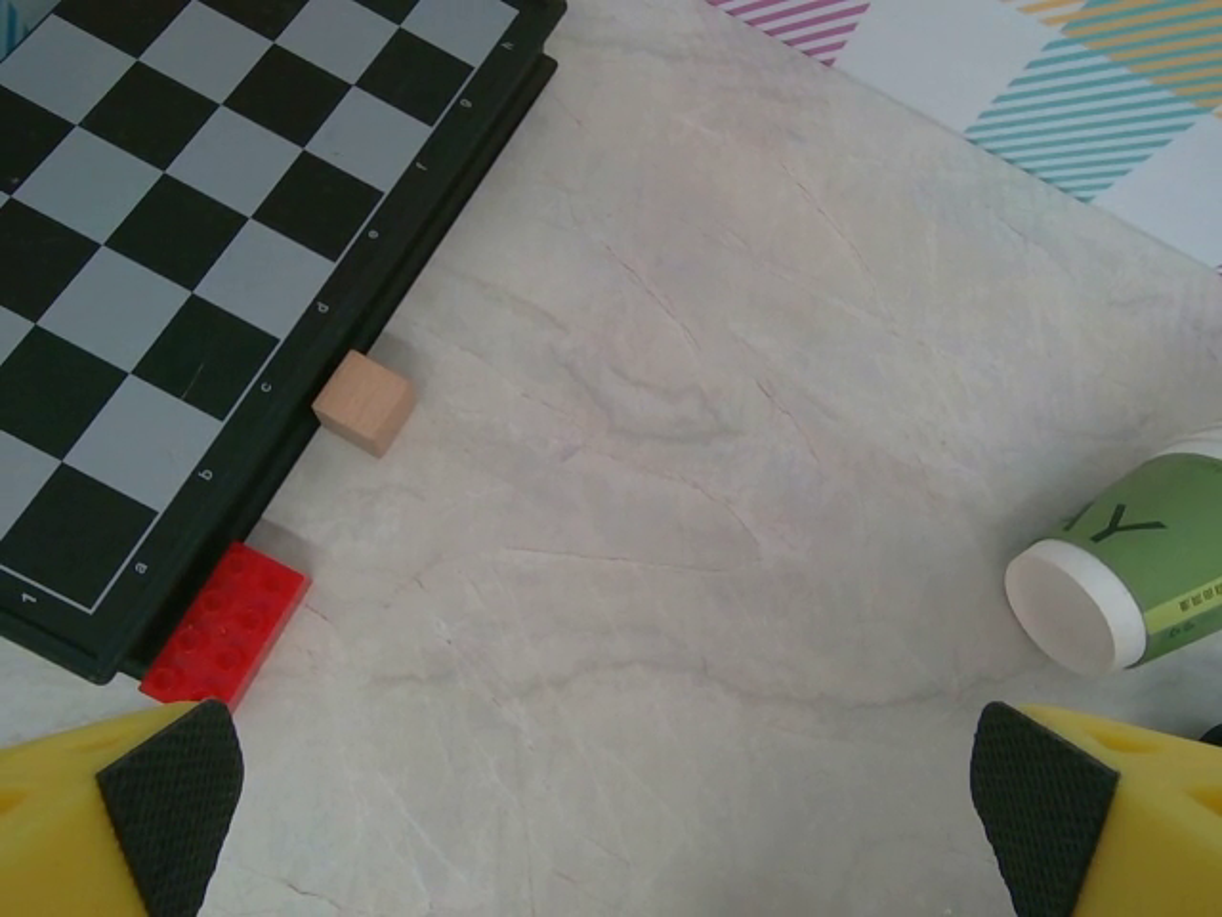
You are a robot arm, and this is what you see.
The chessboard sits 30cm from the camera.
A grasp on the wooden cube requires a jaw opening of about 4cm.
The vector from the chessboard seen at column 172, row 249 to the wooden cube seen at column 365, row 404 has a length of 10cm.
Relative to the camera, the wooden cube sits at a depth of 31cm.
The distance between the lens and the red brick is 29cm.
